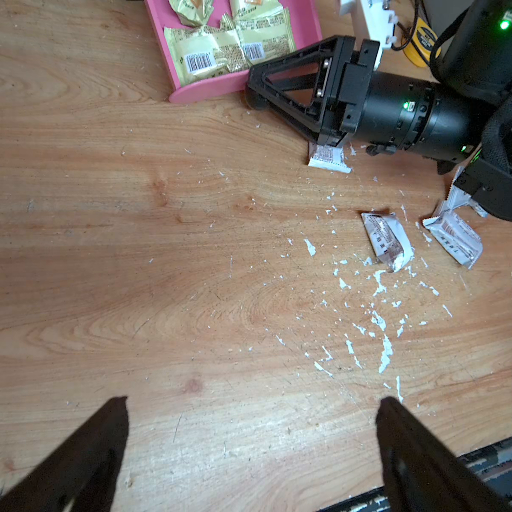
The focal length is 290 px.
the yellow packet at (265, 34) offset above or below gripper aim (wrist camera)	up by 13.9 cm
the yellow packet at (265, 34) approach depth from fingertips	29.5 cm
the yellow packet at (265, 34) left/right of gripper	right
